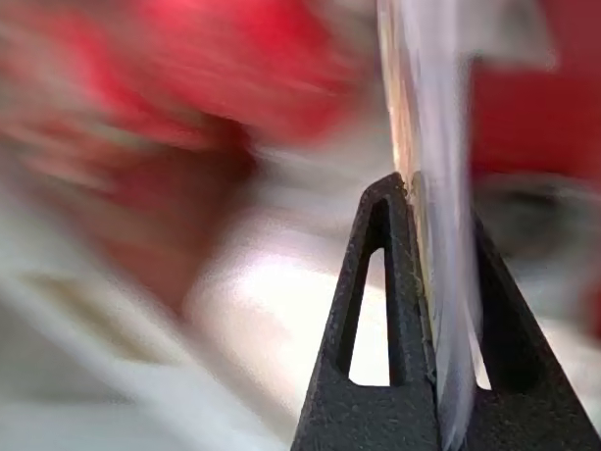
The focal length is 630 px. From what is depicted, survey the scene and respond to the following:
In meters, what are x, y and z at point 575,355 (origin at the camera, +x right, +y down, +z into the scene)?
(0.191, 0.090, 0.429)

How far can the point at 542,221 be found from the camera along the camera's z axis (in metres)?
0.383

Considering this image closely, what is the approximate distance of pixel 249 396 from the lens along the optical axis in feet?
1.529

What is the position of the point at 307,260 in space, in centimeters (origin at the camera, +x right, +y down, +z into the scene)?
(0.5, 2.0, 38.3)

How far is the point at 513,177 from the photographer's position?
0.421m

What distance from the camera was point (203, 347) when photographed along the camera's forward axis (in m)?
0.428

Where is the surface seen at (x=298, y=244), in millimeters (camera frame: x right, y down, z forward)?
(-1, 11, 385)

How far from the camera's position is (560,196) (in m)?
0.395

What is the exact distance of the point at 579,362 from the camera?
1.442ft

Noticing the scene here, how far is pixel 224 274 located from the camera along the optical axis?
1.424 feet

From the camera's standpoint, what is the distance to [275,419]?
484mm

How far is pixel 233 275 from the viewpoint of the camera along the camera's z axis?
423mm
